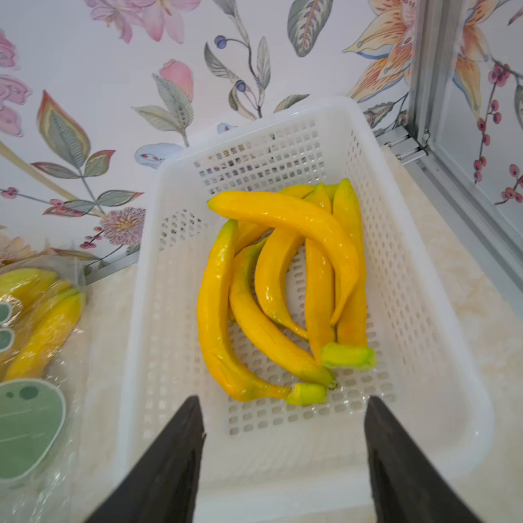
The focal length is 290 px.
### Report the distance the banana located at (287,221) lies ahead of the fingertips along the gripper's heading. Measure in inches.
About 8.8 in.

### Sighting down the gripper, is the white basket located at (422,317) within 2 in of that line?
Nope.

### Would the gripper still be short of the white basket located at (422,317) after advancing 9 in in the direction it points?
Nope.

